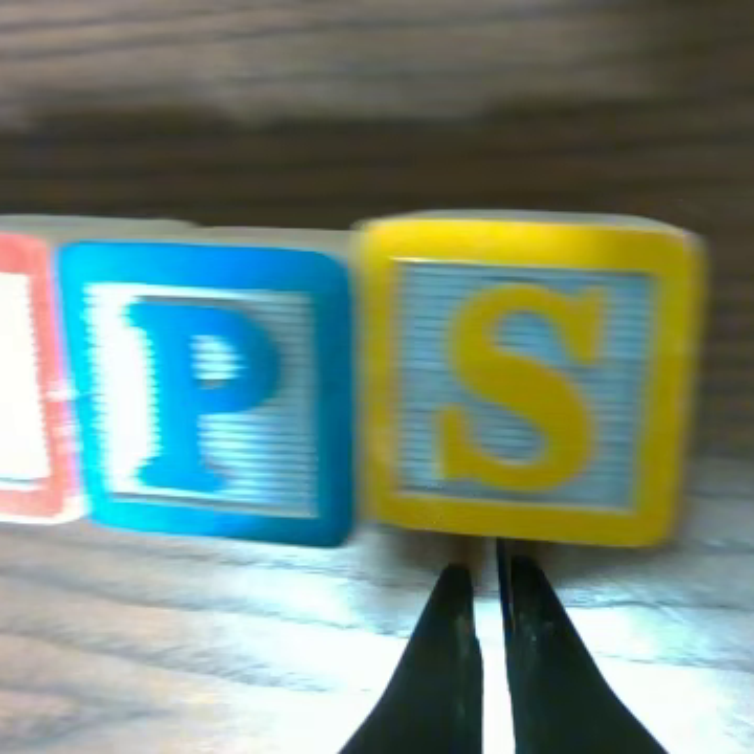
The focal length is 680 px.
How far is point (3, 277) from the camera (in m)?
0.07
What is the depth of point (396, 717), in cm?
6.0
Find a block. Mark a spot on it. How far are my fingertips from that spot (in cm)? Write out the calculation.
Where the fingertips would meet: pixel (473, 623), depth ≈ 9.5 cm
Block: pixel (530, 311), depth ≈ 6.0 cm
Forward = object depth − fingertip depth = 6.0 − 9.5 = -3.5 cm
Right of the fingertips ≈ 0.5 cm
Down from the fingertips ≈ -4.0 cm
Distance = √(forward² + right² + down²) = √((-3.5)² + 0.5² + (-4.0)²) = 5.3 cm
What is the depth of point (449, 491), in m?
0.07
